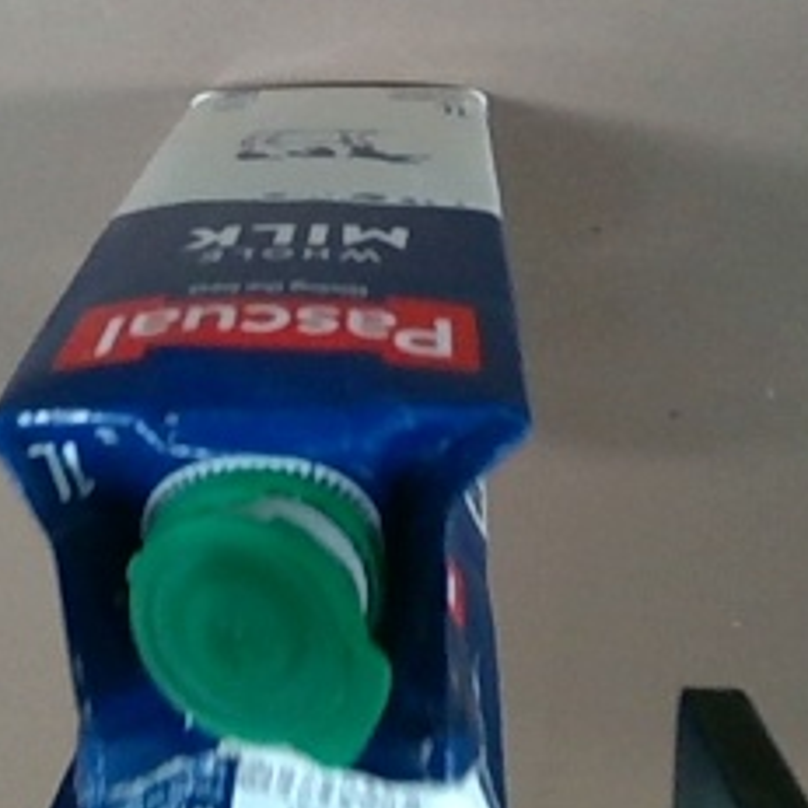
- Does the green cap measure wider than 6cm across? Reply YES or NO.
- NO
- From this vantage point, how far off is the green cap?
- 15.6cm
